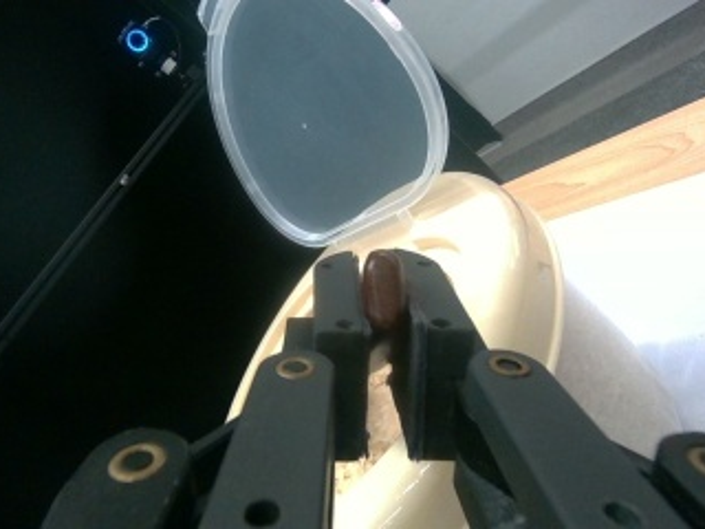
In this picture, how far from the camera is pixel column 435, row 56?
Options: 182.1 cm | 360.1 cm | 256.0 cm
182.1 cm
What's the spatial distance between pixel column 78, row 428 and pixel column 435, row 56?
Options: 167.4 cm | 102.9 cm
167.4 cm
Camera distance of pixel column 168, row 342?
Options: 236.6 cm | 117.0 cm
117.0 cm
